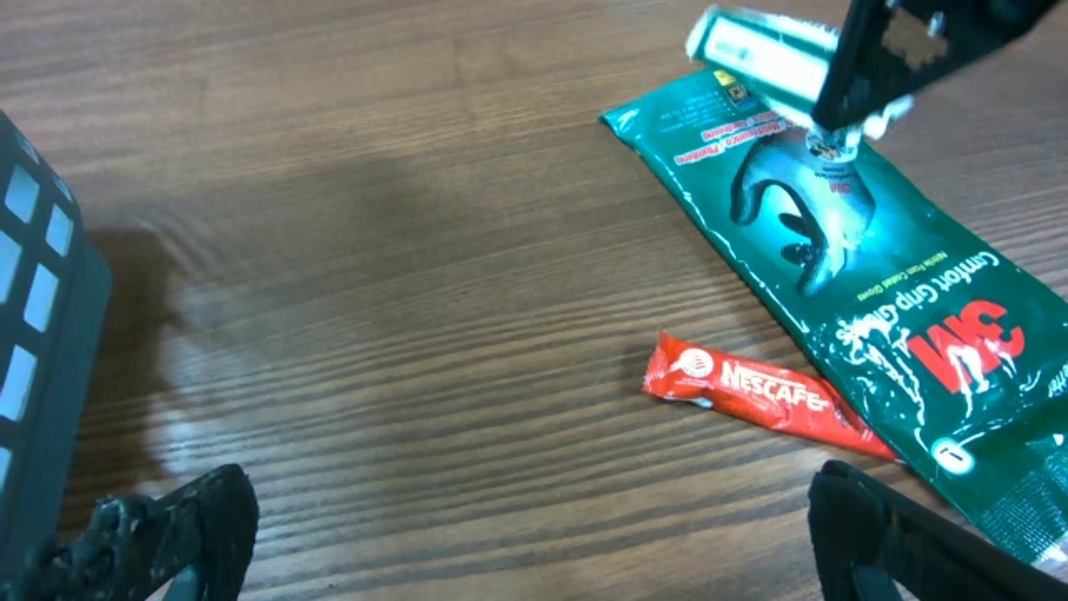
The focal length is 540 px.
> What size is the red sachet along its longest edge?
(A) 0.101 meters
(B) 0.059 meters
(A)
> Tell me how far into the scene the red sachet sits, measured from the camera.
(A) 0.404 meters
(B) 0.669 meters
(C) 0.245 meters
(C)
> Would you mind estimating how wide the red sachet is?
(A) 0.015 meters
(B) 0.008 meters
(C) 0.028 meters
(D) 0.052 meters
(C)
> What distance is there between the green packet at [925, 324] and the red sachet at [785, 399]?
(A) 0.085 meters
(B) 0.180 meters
(A)
